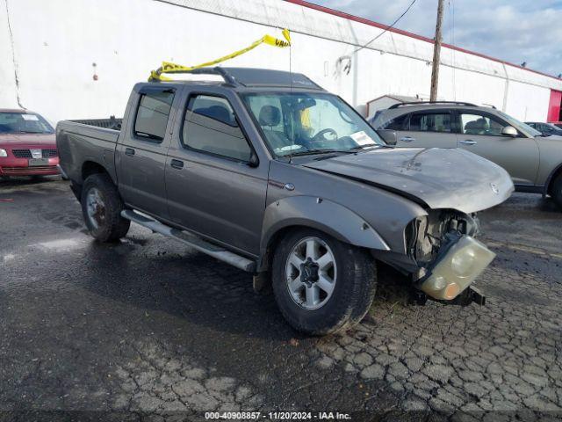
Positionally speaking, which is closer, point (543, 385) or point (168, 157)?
point (543, 385)

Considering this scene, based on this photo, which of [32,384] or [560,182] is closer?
[32,384]

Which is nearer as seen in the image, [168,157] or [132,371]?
[132,371]

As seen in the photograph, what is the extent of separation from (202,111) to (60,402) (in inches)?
101

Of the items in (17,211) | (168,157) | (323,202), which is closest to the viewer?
(323,202)

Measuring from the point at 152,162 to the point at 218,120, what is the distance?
3.18 ft

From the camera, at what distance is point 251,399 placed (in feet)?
8.91

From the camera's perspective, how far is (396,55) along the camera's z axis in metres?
28.5

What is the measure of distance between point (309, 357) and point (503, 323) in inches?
65.5

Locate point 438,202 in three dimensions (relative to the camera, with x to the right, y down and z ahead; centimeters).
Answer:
(100, -5, 293)

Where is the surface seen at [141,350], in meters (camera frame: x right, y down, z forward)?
(-0.98, 0.98, 3.25)

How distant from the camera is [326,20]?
23.8m

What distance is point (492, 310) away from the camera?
3881mm

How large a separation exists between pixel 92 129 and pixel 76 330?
2.78 m

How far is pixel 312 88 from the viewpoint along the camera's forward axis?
4539 millimetres

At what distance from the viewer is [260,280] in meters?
3.64

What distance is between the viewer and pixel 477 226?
11.5ft

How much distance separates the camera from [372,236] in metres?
2.90

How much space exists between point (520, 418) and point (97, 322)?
9.89 ft

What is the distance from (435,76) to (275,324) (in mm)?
20542

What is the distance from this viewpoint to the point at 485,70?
3766cm

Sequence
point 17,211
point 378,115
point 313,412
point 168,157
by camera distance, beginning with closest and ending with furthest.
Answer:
1. point 313,412
2. point 168,157
3. point 17,211
4. point 378,115

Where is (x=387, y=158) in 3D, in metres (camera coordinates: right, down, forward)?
(0.85, -0.42, 3.66)
